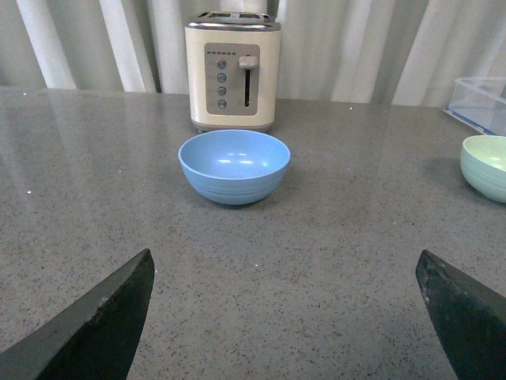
How far away from the viewer does the green bowl at pixel <485, 165> sit? 38.8 centimetres
How far away from the viewer does the blue bowl at pixel <233, 165> sit? 44.3 centimetres
Gripper needs to go left or right to reach the green bowl at pixel <485, 165>? right
